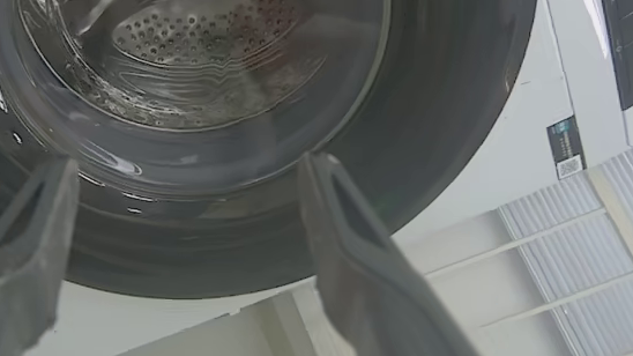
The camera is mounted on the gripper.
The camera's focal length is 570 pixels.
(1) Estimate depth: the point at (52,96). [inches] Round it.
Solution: Around 18 inches.
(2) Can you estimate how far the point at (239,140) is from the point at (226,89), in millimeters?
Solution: Approximately 53 millimeters.
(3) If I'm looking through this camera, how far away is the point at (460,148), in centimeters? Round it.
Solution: The point at (460,148) sits about 48 centimeters away.
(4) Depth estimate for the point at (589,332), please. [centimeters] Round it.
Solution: It's roughly 161 centimeters from the lens.
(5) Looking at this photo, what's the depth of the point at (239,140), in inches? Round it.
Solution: It's roughly 21 inches from the lens.
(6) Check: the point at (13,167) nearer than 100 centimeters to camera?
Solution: yes
